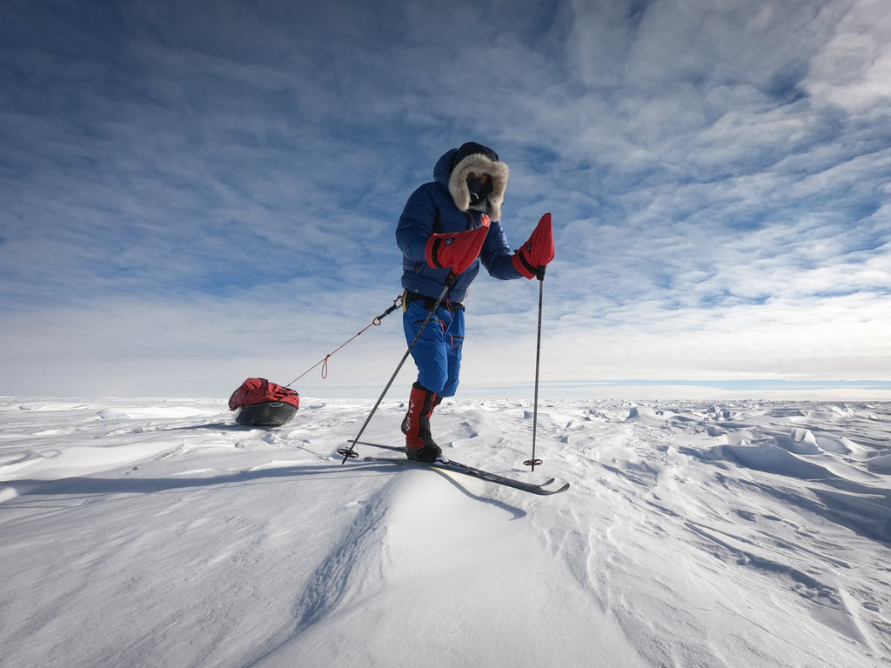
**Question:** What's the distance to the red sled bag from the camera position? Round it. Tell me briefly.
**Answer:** 13 ft, roughly.

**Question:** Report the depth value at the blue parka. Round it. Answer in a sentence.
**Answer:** The blue parka sits about 9 ft away.

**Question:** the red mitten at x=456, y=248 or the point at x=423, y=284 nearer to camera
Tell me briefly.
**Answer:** Closer: the red mitten at x=456, y=248

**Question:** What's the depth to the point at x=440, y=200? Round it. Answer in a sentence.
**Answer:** It's roughly 9 ft from the lens.

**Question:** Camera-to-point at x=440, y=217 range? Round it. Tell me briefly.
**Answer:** Around 9 ft.

